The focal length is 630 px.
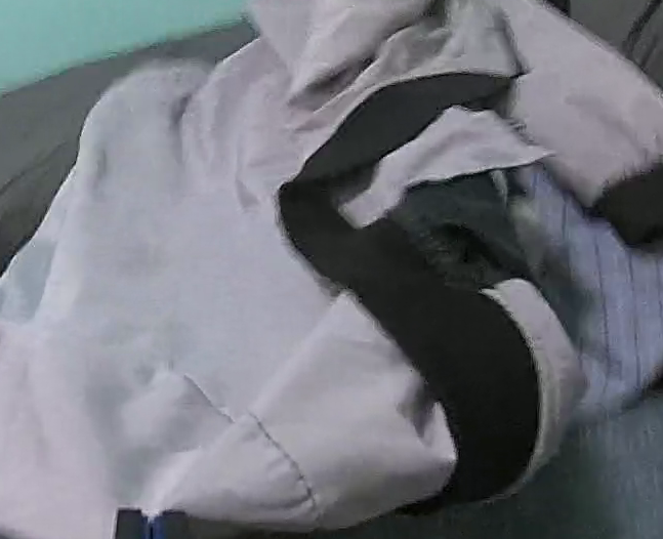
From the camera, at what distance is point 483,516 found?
0.28 m

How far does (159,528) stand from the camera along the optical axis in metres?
0.10

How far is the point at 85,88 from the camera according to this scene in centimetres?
70.1

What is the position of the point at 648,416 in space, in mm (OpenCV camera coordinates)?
(178, 69, 310)

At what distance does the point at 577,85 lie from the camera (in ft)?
1.25

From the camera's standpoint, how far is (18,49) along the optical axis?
2.792 ft

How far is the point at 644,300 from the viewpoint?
1.094ft

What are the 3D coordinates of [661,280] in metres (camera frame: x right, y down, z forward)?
(0.197, -0.002, 0.337)

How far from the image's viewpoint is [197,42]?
0.71 meters

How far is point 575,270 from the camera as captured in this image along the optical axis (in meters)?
0.35

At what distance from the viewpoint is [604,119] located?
1.211 feet

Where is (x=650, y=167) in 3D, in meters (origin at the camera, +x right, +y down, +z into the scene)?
(0.201, -0.068, 0.353)
